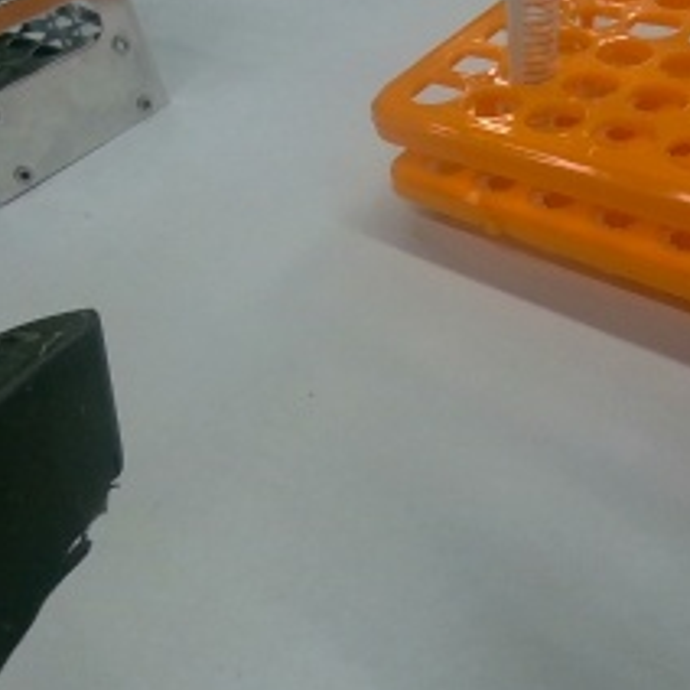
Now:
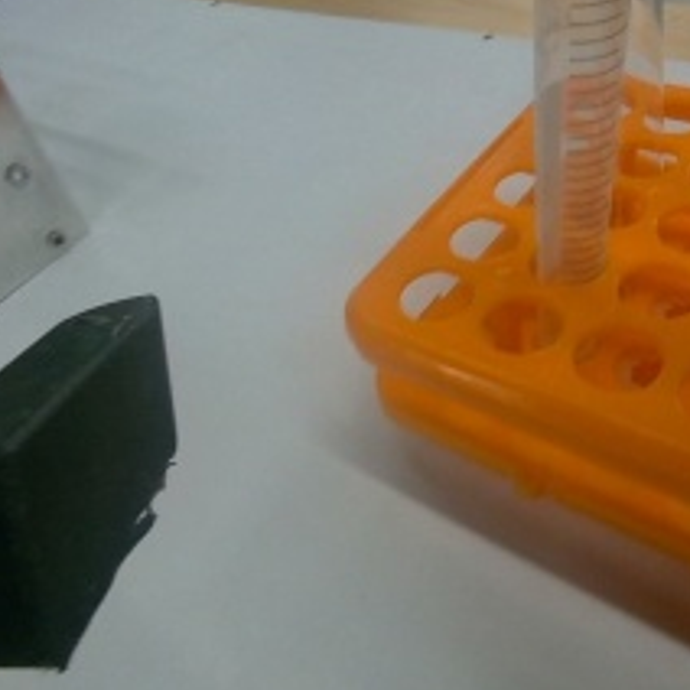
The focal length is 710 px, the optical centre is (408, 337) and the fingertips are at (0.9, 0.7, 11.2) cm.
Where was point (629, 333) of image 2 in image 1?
[566, 105]
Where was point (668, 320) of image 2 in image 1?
[593, 98]
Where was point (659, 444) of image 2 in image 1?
[574, 156]
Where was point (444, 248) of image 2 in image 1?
[446, 70]
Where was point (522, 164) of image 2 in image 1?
[500, 24]
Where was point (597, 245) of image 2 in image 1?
[549, 61]
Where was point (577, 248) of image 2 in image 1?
[535, 62]
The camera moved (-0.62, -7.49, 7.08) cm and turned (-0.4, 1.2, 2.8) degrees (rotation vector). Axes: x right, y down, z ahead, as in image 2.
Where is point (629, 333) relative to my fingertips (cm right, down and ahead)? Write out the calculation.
In image 1: (566, 105)
Lens distortion: small
With the camera's turn undone = (566, 105) rotated by (0.4, -1.2, -2.8) degrees = (539, 93)
Disparity in y = 93 − 333 = -240 px
Pixels from centre = 93 − 337 = -244 px
Depth = (focal length × move down − pixels from centre × move ahead) / disparity = (710 × (-7.49) − (-244) × 7.08) / (-240) = (-5317.9 − (-1727.52)) / (-240) = -3590.38 / (-240) = 15.0 cm
Right of the camera = (x − centre x) × depth / focal length = (629 − 408) × 15.0 / 710 = 4.7 cm
Down from the camera = (y − centre y) × depth / focal length = (333 − 337) × 15.0 / 710 = -0.1 cm
From the fingertips = (right, down, depth) − fingertips = (4.7, -0.1, 15.0) − (0.9, 0.7, 11.2) = (3.8, -0.8, 3.8) cm
Between the fingers? no
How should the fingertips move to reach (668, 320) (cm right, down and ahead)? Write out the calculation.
In image 1: (593, 98)
Lens distortion: small
With the camera's turn undone = (593, 98) rotated by (0.4, -1.2, -2.8) degrees = (566, 85)
Disparity in y = 85 − 320 = -235 px
Pixels from centre = 85 − 337 = -252 px
Depth = (focal length × move down − pixels from centre × move ahead) / disparity = (710 × (-7.49) − (-252) × 7.08) / (-235) = (-5317.9 − (-1784.16)) / (-235) = -3533.74 / (-235) = 15.0 cm
Right of the camera = (x − centre x) × depth / focal length = (668 − 408) × 15.0 / 710 = 5.5 cm
Down from the camera = (y − centre y) × depth / focal length = (320 − 337) × 15.0 / 710 = -0.4 cm
From the fingertips = (right, down, depth) − fingertips = (5.5, -0.4, 15.0) − (0.9, 0.7, 11.2) = (4.6, -1.1, 3.8) cm
Between the fingers? no
